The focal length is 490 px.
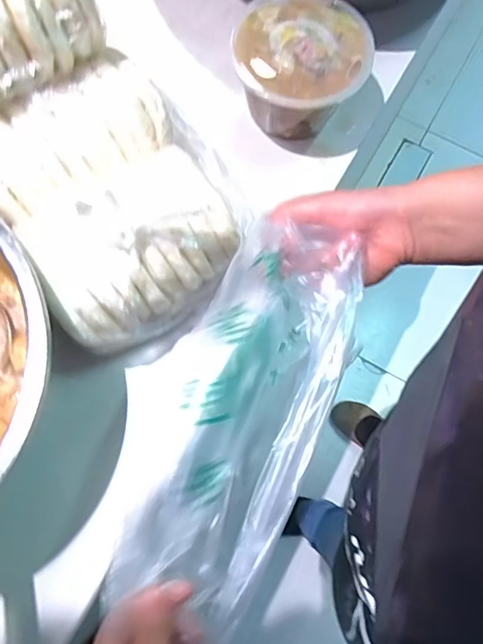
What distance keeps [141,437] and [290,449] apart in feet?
0.598

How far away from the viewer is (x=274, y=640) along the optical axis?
1108 mm

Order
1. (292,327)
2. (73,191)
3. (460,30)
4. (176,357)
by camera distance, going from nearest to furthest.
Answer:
(292,327)
(73,191)
(176,357)
(460,30)

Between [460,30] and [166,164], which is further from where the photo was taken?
[460,30]

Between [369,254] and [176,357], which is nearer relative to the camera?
[369,254]

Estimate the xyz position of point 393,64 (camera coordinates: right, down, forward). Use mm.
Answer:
(187, -316, 605)

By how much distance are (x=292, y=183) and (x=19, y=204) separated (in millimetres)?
323

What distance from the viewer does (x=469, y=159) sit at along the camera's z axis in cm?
156.7

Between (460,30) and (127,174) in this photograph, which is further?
(460,30)

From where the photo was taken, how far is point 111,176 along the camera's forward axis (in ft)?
1.476

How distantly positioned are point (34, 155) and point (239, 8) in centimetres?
35.9

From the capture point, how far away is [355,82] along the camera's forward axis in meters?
0.491

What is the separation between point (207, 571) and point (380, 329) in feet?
3.522

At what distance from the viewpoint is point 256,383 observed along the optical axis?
0.376 meters

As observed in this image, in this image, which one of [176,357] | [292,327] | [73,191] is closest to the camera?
[292,327]

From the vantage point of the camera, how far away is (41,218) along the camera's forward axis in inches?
16.85

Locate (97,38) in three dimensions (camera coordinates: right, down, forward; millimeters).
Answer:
(-123, -242, 417)

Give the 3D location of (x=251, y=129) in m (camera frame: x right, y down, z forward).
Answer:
(0.012, -0.225, 0.572)

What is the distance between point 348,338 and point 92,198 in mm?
264

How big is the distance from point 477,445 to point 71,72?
17.48 inches

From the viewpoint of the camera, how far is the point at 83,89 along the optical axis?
0.436 meters

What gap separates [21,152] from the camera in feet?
1.375

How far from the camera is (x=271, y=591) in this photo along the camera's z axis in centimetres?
112.6
